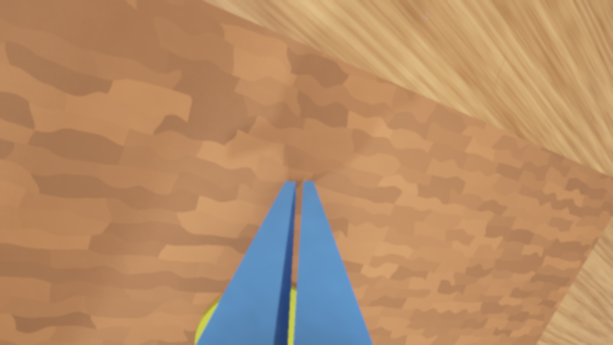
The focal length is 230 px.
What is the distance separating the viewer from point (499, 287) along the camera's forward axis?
24.1cm

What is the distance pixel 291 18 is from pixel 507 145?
19.8 cm

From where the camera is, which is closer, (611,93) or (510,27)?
(510,27)

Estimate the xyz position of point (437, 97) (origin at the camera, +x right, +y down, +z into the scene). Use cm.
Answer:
(9.3, -5.3, 16.1)

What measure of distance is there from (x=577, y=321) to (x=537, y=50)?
38.6 cm

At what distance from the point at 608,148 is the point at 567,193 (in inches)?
2.41

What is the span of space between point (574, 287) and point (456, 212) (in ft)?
0.830

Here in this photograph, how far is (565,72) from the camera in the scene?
0.186 meters

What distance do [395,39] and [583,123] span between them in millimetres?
214

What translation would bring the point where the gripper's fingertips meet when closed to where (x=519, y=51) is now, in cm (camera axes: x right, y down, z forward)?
(16.3, -9.9, 2.4)

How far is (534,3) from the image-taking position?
16.1 cm

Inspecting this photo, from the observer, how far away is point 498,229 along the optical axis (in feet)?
0.707

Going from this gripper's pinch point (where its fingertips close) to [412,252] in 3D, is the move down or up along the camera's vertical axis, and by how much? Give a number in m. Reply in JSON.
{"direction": "down", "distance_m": 0.060}

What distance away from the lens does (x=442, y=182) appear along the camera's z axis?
7.15 inches

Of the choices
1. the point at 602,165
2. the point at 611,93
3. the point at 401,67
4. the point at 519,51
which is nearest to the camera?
the point at 401,67

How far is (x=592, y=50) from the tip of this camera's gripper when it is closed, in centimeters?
26.9

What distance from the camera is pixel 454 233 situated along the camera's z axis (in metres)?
0.201

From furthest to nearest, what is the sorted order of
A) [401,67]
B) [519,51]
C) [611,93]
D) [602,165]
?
[602,165], [611,93], [519,51], [401,67]

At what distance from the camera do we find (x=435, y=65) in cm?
15.4

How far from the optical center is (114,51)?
10.7 centimetres

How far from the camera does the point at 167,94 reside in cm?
11.7

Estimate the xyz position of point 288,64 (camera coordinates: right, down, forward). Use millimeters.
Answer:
(-10, -61, 129)

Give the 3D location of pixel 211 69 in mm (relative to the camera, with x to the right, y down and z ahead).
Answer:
(-50, -54, 119)

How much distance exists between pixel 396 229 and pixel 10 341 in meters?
0.252

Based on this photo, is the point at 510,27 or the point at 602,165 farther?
the point at 602,165

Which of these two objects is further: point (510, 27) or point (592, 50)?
point (592, 50)
